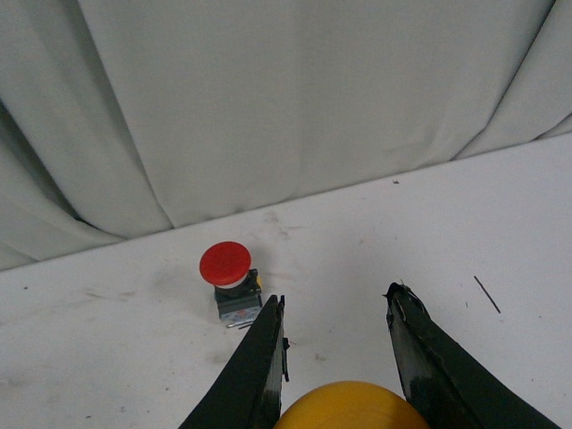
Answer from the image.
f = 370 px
### What's the range from the camera to the spot at pixel column 423, row 202? In cm, please. A rough figure will do.
About 39 cm

### Of the yellow button at column 350, row 411 and the spot at pixel column 127, row 284, which sits deeper in the scene?
The spot at pixel column 127, row 284

### How far into the scene is the spot at pixel column 107, row 34, counting from the camera? In cm, please. A rough figure will do.
About 21 cm

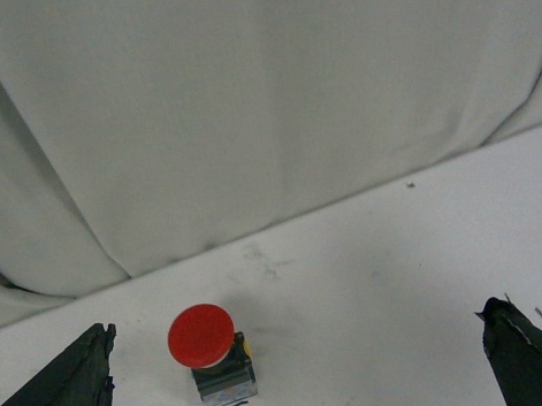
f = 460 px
### What's the range from the camera to the red button at column 201, row 338? In cm, please. A rough figure will do.
About 25 cm

### Of the spot at pixel column 218, row 389 and the spot at pixel column 112, row 71, which sits deeper in the scene?
The spot at pixel column 218, row 389

### How far into the scene is the spot at pixel column 341, row 390, counting from the camera? In cm, please. A rough figure will do.
About 29 cm

